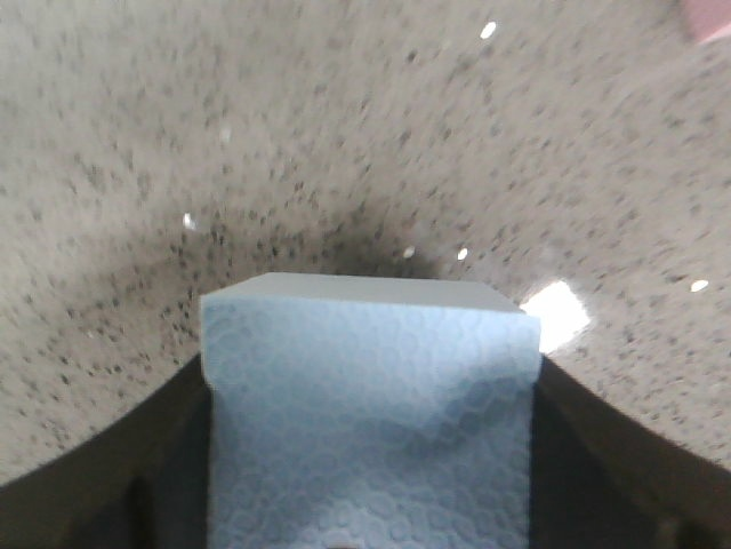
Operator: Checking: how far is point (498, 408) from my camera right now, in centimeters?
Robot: 9.6 centimeters
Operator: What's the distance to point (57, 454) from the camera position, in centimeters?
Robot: 18.0 centimeters
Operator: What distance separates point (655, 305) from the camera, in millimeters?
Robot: 182 millimeters
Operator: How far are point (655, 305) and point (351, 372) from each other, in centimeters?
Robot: 12.9 centimeters
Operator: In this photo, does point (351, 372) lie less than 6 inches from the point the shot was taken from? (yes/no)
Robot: Yes
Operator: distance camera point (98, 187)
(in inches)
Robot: 7.1 inches
